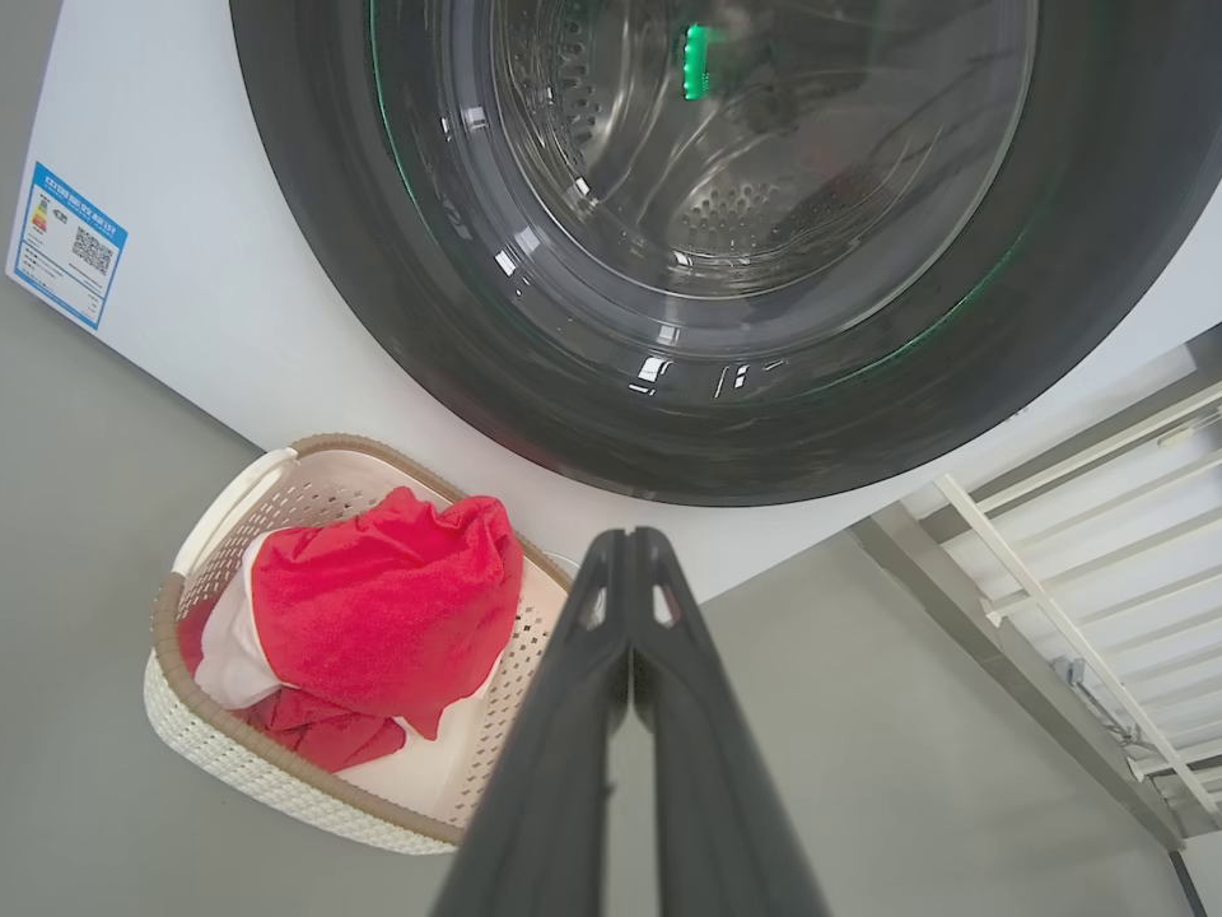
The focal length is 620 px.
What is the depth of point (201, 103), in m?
0.371
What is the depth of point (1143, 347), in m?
0.365
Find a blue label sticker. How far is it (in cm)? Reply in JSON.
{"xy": [70, 246], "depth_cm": 43.9}
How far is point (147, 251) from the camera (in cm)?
43.7
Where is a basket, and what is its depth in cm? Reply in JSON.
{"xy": [313, 482], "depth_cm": 44.5}
